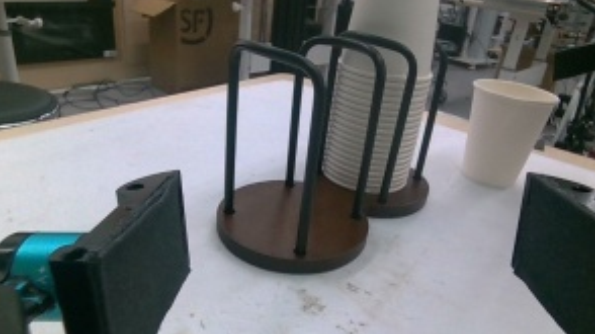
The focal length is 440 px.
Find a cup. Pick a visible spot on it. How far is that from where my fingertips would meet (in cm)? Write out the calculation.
Where the fingertips would meet: at (349, 221), depth ≈ 11.4 cm
Cup: at (513, 106), depth ≈ 38.8 cm
Forward = object depth - fingertip depth = 38.8 - 11.4 = 27.4 cm
Right of the fingertips ≈ 16.8 cm
Down from the fingertips ≈ -8.4 cm
Straight-line distance = √(forward² + right² + down²) = √(27.4² + 16.8² + (-8.4)²) = 33.2 cm
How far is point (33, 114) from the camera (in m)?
1.05
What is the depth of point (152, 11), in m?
2.57
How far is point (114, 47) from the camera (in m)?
2.70
